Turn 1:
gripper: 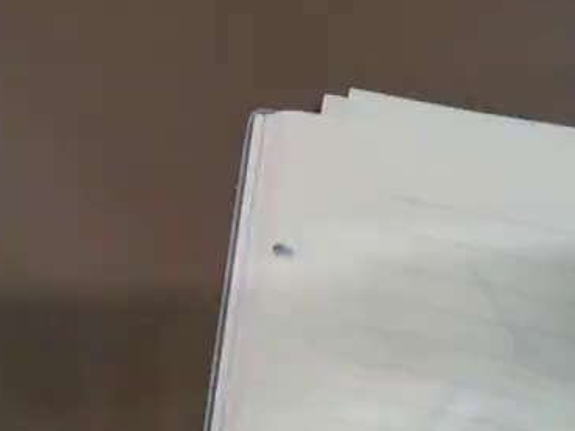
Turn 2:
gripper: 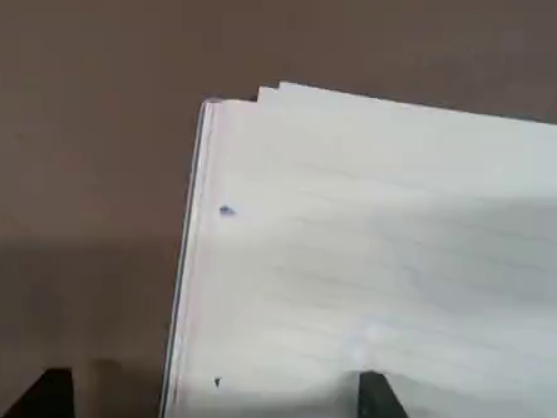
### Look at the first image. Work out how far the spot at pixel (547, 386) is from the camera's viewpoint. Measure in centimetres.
14 cm.

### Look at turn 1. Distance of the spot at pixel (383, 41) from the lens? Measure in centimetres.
15 cm.

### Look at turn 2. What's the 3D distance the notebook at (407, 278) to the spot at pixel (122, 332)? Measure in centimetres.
9 cm.

